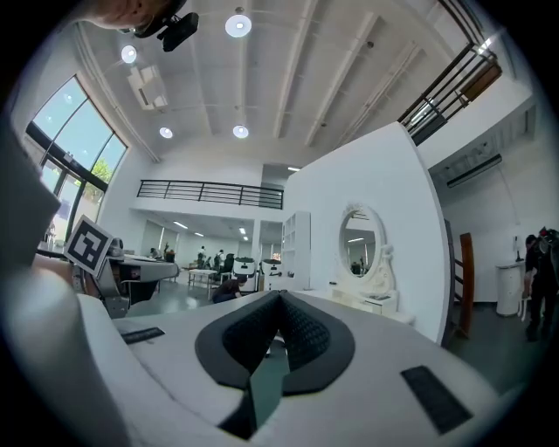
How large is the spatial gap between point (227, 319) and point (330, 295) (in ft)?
4.160

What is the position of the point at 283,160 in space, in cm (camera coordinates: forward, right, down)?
(516.7, 18.3, -262.5)

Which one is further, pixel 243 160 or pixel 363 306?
pixel 243 160

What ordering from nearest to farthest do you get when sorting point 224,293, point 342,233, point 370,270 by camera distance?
point 370,270 < point 342,233 < point 224,293

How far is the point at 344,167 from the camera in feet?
4.191

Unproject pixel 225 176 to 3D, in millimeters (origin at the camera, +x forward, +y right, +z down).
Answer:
(4591, -1995, -1743)

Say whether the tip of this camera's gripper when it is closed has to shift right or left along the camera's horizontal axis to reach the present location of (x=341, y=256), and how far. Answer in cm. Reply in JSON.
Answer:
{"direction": "right", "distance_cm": 61.3}

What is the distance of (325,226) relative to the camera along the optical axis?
158.7 cm

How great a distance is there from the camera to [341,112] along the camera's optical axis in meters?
3.658

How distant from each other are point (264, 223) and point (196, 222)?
267.0cm

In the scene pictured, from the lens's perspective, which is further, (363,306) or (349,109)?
(349,109)

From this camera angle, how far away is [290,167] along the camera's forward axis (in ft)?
17.255

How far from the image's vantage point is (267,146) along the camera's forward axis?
205.46 inches

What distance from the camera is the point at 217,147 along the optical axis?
480.9cm

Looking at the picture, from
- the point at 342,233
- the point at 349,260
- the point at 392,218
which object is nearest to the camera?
the point at 392,218

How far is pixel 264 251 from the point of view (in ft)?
16.624

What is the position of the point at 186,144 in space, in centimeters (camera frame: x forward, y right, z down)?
(458.5, -407.1, -347.1)

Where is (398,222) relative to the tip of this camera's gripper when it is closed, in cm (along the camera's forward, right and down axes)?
(54.9, 75.3, -5.9)

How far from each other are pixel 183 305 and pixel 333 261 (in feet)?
9.434

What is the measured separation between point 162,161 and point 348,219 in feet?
22.718

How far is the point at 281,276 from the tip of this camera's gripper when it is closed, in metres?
2.545

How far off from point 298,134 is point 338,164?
4744 mm

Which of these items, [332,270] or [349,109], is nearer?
[332,270]

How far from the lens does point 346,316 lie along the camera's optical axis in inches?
2.44

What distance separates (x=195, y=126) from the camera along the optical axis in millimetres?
4178

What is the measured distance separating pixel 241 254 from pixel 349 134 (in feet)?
21.706

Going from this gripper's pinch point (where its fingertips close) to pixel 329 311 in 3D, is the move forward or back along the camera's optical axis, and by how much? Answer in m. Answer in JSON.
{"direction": "back", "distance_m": 0.036}
